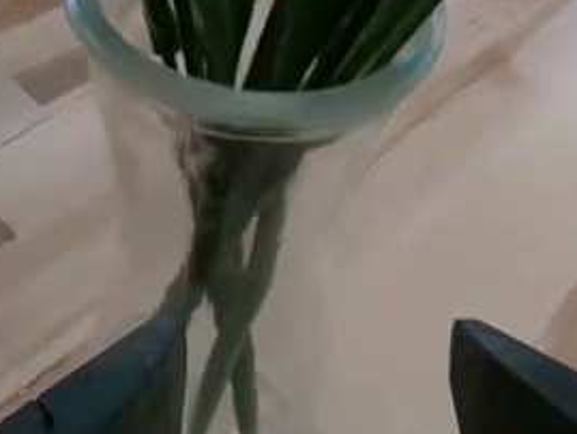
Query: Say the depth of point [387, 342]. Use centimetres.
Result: 21.6 centimetres
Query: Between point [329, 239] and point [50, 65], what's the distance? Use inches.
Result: 5.1 inches
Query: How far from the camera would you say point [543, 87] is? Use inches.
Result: 12.0 inches
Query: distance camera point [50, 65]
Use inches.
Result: 10.5 inches
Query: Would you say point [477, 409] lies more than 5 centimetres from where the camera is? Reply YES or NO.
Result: YES
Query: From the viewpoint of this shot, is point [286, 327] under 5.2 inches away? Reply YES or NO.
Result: NO
